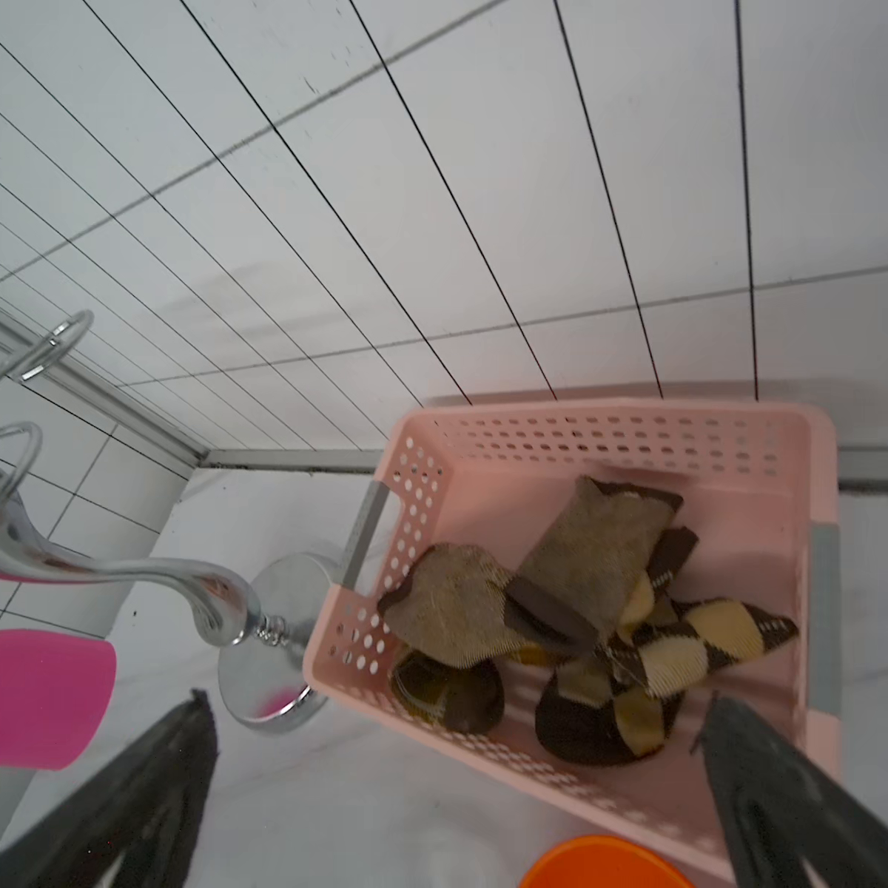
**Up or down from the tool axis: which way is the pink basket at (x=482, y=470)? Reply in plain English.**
In the gripper frame, the vertical direction toward the pink basket at (x=482, y=470) is down.

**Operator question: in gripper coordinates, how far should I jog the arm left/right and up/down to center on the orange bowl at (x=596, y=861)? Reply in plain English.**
To line the gripper up with the orange bowl at (x=596, y=861) in its own frame, it should move 6.8 cm to the right and 19.2 cm down.

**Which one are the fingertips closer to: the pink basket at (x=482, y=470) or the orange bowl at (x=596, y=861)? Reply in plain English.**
Relative to the fingertips, the closer of the pink basket at (x=482, y=470) and the orange bowl at (x=596, y=861) is the orange bowl.

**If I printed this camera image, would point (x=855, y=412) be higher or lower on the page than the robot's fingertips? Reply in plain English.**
Point (x=855, y=412) is higher in the camera image.

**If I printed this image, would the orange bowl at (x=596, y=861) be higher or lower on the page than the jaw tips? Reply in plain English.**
In the image, the orange bowl at (x=596, y=861) appears lower than the jaw tips.

